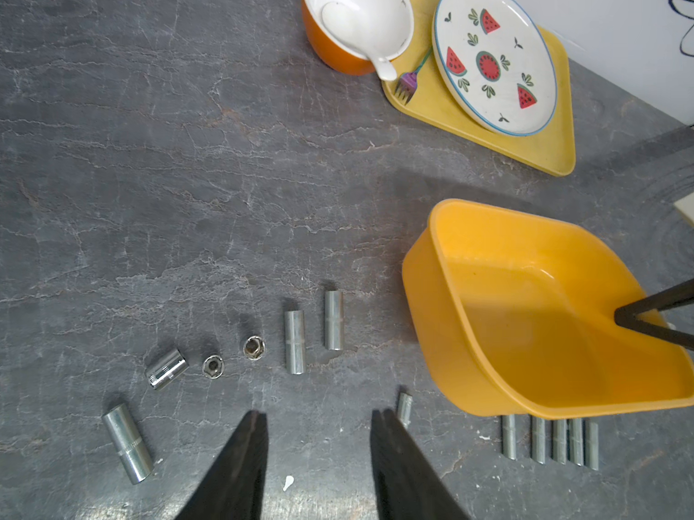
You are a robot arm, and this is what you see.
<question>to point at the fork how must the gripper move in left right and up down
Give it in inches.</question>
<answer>4.1 inches right and 3.5 inches up.</answer>
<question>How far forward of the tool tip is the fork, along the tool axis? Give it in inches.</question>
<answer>Roughly 13.1 inches.</answer>
